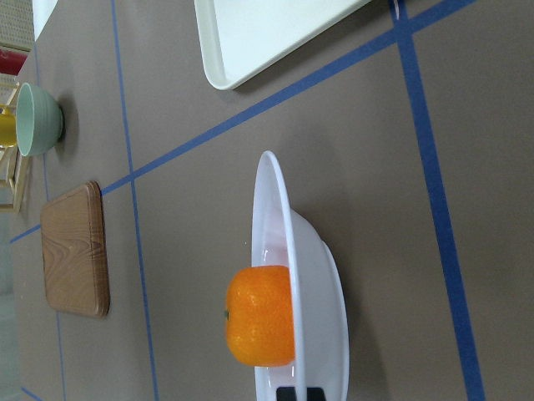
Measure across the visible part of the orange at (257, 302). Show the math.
Physical span ≈ 5.5 cm
Opposite edges: (255, 267), (261, 365)
Apparent span = √((261 − 255)² + (365 − 267)²) = 98 px
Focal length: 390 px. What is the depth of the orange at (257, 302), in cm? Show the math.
Depth = focal length × physical span ÷ apparent span = 390 × 5.5 ÷ 98 = 21.9 cm
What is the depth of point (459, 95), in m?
0.22
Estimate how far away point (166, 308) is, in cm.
46.9
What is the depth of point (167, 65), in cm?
45.3
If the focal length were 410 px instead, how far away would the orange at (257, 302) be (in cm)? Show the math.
Depth = focal length × physical span ÷ apparent span = 410 × 5.5 ÷ 98 = 23.0 cm
